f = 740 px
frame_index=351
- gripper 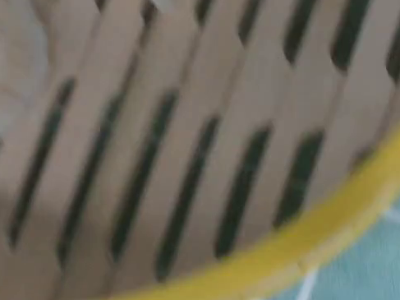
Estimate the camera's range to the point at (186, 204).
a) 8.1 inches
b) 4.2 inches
a
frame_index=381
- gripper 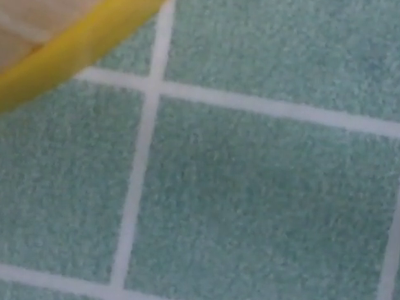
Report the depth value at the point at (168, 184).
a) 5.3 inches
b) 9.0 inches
a
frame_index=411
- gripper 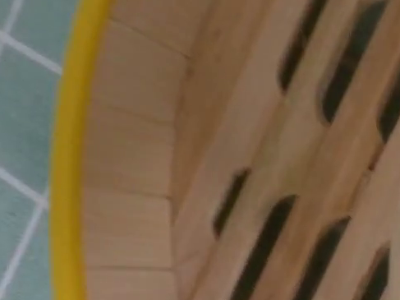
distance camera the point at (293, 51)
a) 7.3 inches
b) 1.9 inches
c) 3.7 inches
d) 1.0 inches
a
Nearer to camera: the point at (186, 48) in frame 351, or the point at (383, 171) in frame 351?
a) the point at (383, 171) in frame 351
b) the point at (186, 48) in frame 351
a
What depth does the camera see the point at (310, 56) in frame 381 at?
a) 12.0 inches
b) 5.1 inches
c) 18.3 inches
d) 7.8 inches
b
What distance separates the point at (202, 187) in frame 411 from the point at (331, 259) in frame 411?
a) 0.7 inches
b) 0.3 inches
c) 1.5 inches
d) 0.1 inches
c
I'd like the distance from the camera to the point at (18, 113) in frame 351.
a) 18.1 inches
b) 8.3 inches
b
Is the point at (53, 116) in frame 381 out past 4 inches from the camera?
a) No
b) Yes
b
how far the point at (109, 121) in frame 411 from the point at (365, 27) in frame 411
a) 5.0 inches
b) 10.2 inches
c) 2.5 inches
c
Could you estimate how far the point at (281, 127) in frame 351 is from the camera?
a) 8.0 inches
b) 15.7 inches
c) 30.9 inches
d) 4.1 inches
a
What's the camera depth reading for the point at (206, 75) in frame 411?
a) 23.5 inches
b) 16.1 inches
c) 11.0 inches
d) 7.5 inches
d
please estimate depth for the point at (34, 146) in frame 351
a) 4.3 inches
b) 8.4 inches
b
